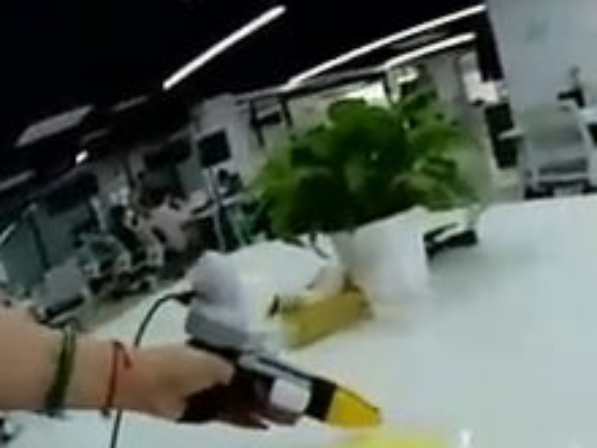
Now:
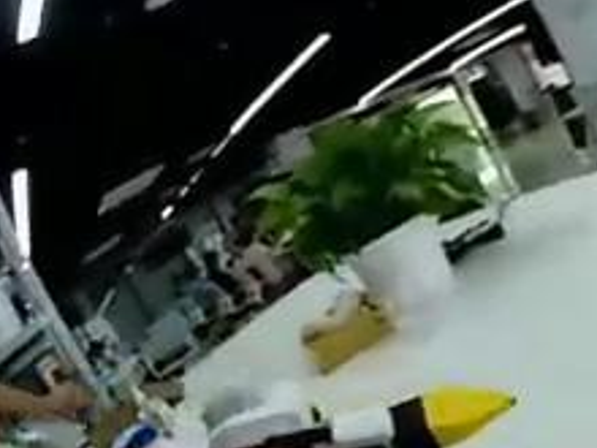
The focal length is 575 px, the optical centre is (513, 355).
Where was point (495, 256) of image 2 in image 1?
[468, 261]
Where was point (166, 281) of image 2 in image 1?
[67, 227]
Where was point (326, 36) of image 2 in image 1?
[281, 9]
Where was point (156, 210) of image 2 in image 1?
[71, 153]
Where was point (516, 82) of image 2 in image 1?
[446, 91]
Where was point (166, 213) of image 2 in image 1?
[81, 157]
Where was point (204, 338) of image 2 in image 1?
[96, 293]
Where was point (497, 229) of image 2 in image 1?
[470, 235]
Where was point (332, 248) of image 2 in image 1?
[323, 222]
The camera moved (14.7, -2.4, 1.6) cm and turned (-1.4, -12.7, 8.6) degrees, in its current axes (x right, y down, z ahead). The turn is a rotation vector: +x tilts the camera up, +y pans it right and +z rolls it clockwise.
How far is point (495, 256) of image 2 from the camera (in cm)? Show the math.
Same point in image 1: (468, 261)
Lens distortion: small
With the camera's turn undone = (468, 261) rotated by (1.4, 12.7, -8.6) degrees = (581, 244)
Parallax in x = 581 − 495 = 86 px
Pixels from centre = 581 − 513 = 68 px
Depth = (focal length × move right − pixels from centre × move ahead) ÷ parallax = (575 × 14.7 − 68 × 1.6) ÷ 86 = (8452.5 − 108.8) ÷ 86 = 8343.7 ÷ 86 = 97.0 cm
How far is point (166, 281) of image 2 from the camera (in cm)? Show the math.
Same point in image 1: (67, 227)
Lens distortion: too large to triangulate
Depth by eye ≈ 505.7 cm
